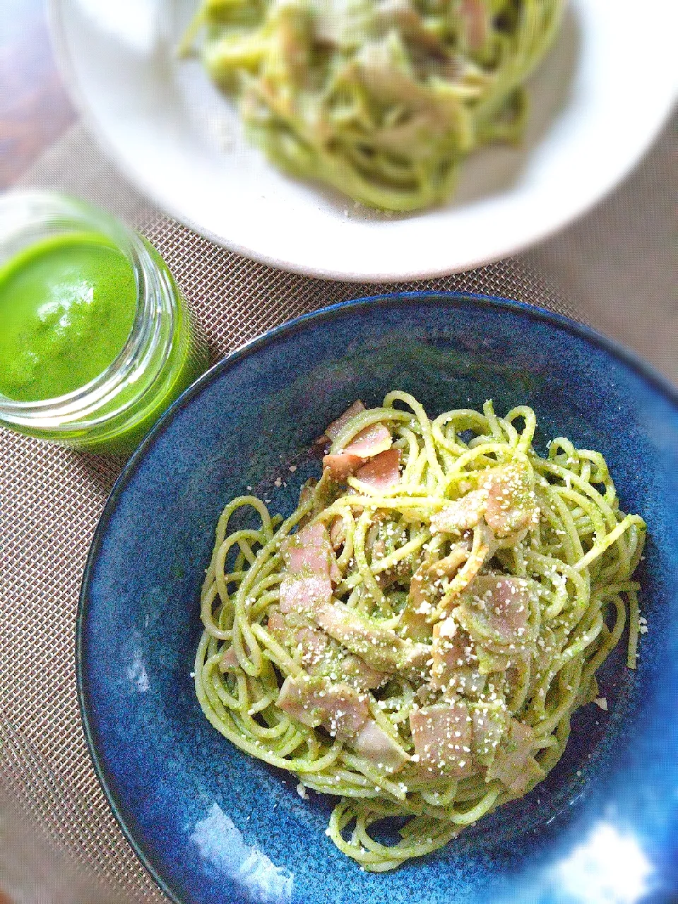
[request] how far the green pesto pasta at (419, 619) from the bacon piece at (369, 638)
(in inches)
[reply] 0.7
[request] Distance of the bacon piece at (369, 638) from the lens in inches?
[reply] 17.5
[request] Tell me which of the surface at (659, 506) and the surface at (324, 23) sits nearer to the lens.
[reply] surface at (324, 23)
[request] Checking: how far is the surface at (419, 618) from my camera right now in inches?
[reply] 17.7
[request] Camera-to-green pesto pasta at (419, 619) range in inches?
[reply] 17.7
